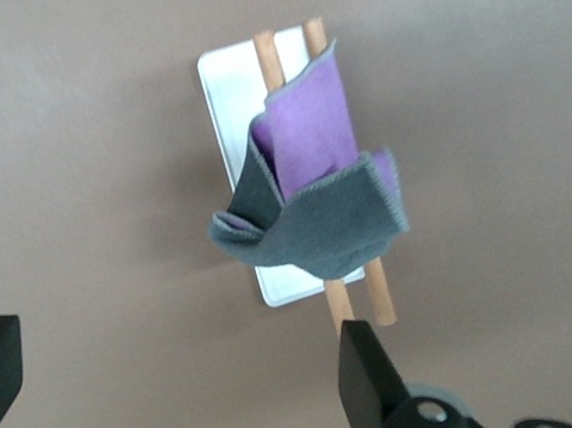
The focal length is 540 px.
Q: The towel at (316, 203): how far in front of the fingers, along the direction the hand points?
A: Approx. 19.9cm.
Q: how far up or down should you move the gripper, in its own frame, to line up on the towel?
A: 0.7cm up.
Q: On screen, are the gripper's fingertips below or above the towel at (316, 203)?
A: Below.
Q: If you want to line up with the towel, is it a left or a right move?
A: Right.
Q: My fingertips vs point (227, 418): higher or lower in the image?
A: Higher.
